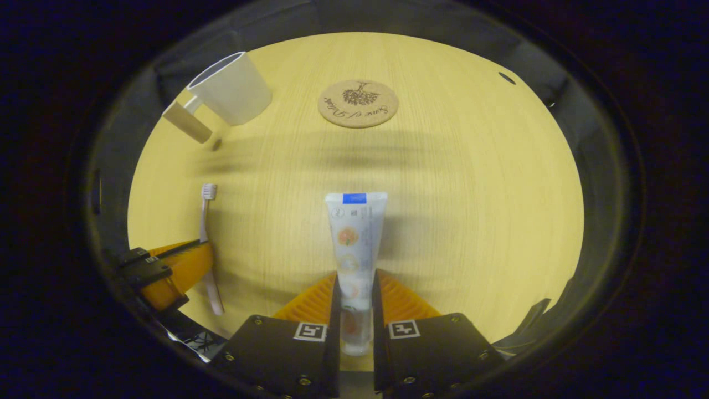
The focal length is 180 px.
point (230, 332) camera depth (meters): 0.16
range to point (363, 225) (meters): 0.11
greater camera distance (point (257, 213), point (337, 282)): point (257, 213)
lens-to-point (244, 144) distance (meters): 0.19
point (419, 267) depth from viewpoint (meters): 0.15
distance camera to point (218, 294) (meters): 0.17
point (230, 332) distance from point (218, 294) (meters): 0.07
